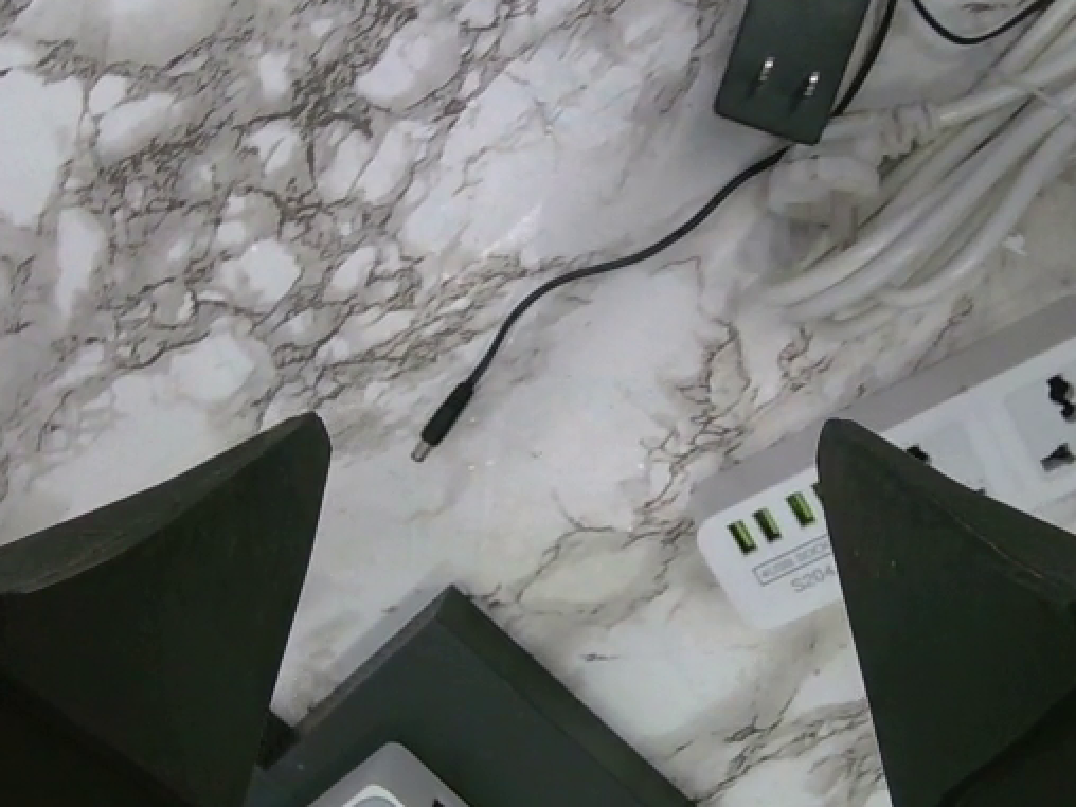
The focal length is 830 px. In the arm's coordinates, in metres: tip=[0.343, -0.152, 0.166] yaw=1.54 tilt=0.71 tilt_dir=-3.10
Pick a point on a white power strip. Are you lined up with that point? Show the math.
White power strip: pixel (1060, 399)
Going straight down, the gripper lands at: (615, 315)
Offset right in the image ~ 0.146 m
Offset up in the image ~ -0.022 m
Image right, in the arm's axes = (cos(yaw), sin(yaw)) = (cos(1.54), sin(1.54)) = (0.031, 1.000)
Image up, in the arm's axes = (-sin(yaw), cos(yaw)) = (-1.000, 0.031)
Move = offset right * image right + offset up * image up = 0.146 * (0.031, 1.000) + (-0.022) * (-1.000, 0.031) = (0.027, 0.145) m
New position = tip + move = (0.343, -0.152) + (0.027, 0.145) = (0.370, -0.007) m
Distance to move = sqrt(0.027**2 + 0.145**2) = 0.147 m
Lined up (within 0.02 m)? 0.147 >= 0.02, so no
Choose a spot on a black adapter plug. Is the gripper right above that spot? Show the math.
Black adapter plug: pixel (805, 11)
Going straight down, the gripper lands at: (615, 315)
Offset right in the image ~ 0.055 m
Offset up in the image ~ 0.093 m
Image right, in the arm's axes = (cos(yaw), sin(yaw)) = (cos(1.54), sin(1.54)) = (0.031, 1.000)
Image up, in the arm's axes = (-sin(yaw), cos(yaw)) = (-1.000, 0.031)
Move = offset right * image right + offset up * image up = 0.055 * (0.031, 1.000) + 0.093 * (-1.000, 0.031) = (-0.091, 0.058) m
New position = tip + move = (0.343, -0.152) + (-0.091, 0.058) = (0.252, -0.094) m
Distance to move = sqrt((-0.091)**2 + 0.058**2) = 0.108 m
Lined up (within 0.02 m)? 0.108 >= 0.02, so no
